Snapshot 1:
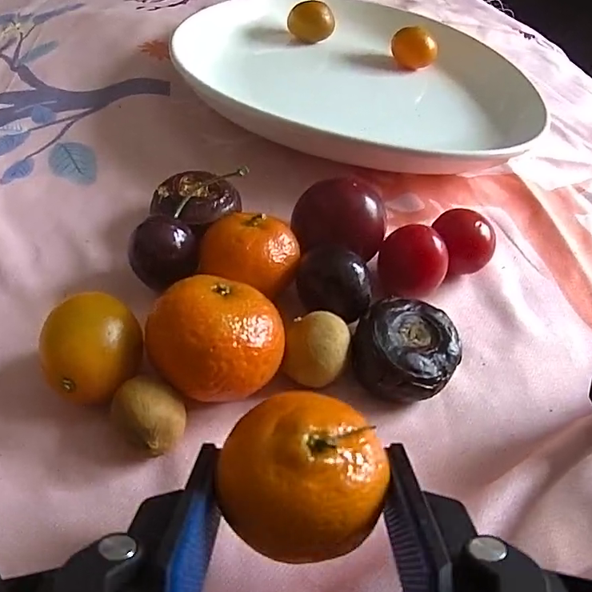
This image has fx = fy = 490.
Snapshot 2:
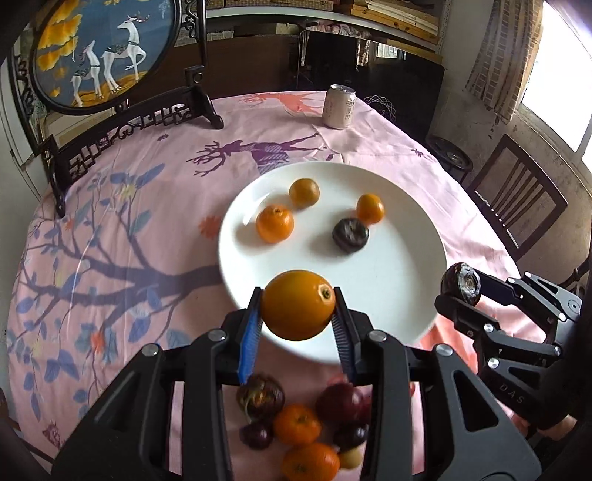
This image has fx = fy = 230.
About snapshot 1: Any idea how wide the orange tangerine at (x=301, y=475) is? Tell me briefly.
That'd be about 3.7 cm.
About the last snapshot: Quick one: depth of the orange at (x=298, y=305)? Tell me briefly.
That's 9.6 cm.
